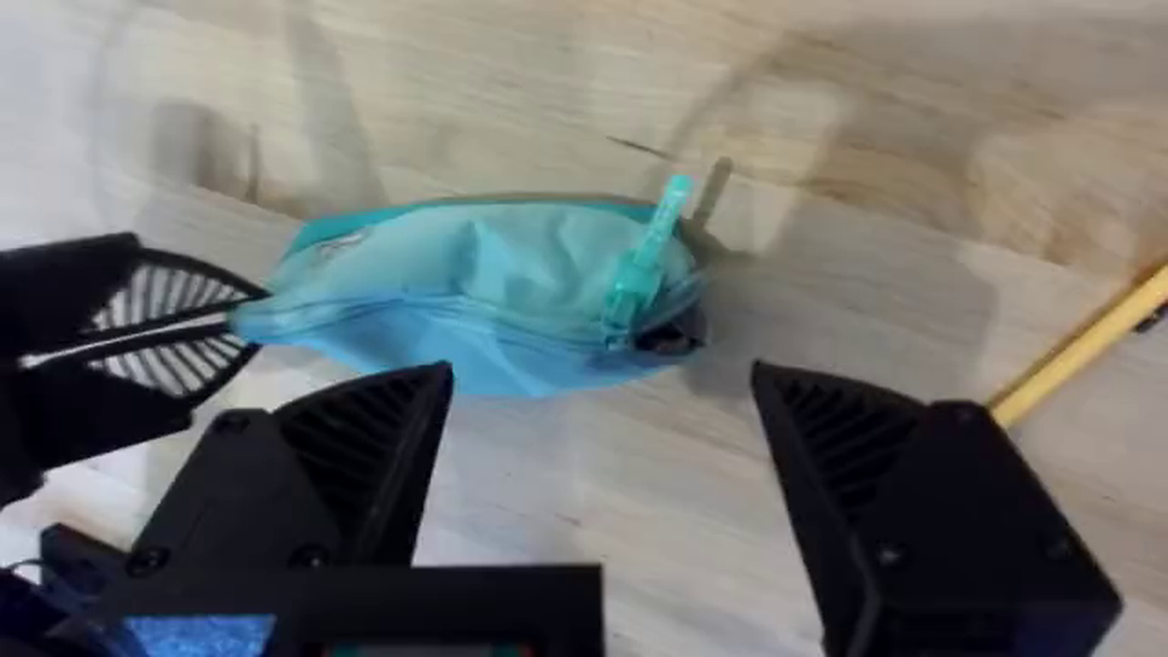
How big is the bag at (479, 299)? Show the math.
True span ~ 20.5 cm
Edge pixels: (233, 324), (699, 277)
Span in pixels = sqrt((699 - 233)**2 + (324 - 277)**2) = 468 px
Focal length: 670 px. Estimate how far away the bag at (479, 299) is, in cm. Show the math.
Depth = focal length * true span / span in pixels = 670 * 20.5 / 468 = 29.3 cm
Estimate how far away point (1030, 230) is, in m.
0.285
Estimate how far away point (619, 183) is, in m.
0.327
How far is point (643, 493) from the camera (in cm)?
36.7
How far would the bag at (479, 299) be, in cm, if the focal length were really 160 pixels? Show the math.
Depth = focal length * true span / span in pixels = 160 * 20.5 / 468 = 7.0 cm
